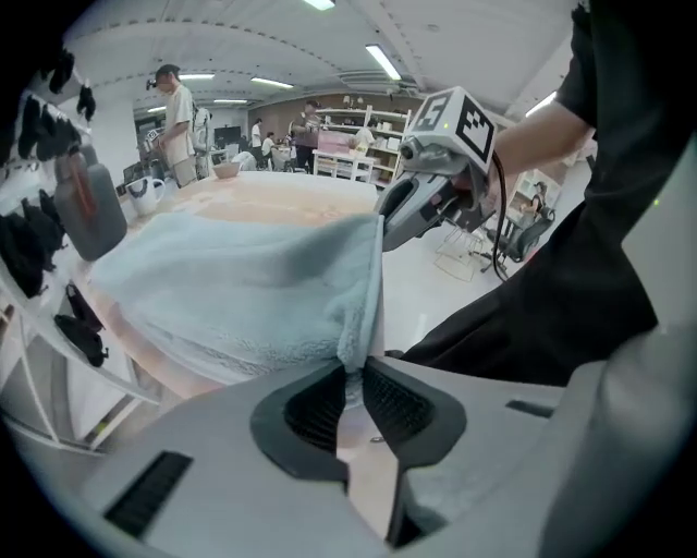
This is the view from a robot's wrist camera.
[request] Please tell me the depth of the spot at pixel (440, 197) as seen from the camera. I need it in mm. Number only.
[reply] 142
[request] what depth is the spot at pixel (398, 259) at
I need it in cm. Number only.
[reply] 175.3
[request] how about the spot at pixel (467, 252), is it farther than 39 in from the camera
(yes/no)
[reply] Yes.
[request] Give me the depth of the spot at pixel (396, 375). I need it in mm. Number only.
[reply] 78
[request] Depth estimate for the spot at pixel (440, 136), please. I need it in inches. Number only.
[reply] 4.5
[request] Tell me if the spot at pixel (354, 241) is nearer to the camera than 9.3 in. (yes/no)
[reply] Yes.
